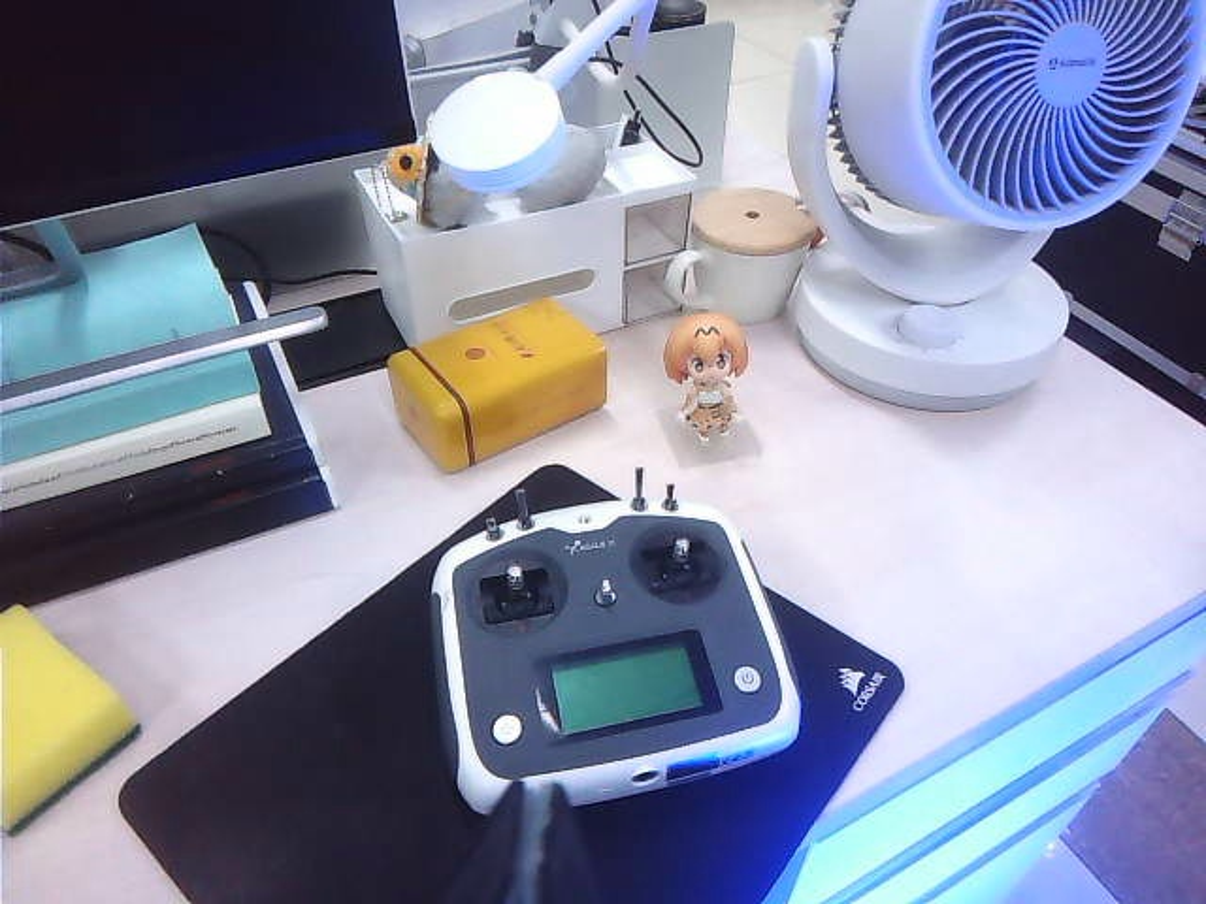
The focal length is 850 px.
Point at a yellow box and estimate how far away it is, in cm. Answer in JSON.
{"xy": [492, 385], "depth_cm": 57.1}
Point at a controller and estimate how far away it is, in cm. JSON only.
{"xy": [613, 654], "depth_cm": 42.4}
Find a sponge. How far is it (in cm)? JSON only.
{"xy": [65, 716], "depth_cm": 42.0}
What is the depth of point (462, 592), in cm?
44.6
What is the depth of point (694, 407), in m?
0.59
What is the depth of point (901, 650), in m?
0.49
